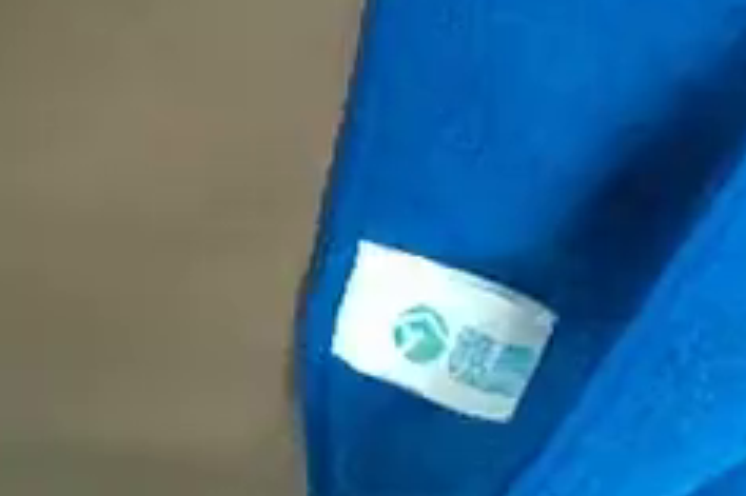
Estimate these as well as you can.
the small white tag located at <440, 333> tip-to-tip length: 3.4 cm.
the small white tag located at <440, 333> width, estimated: 2.2 cm.
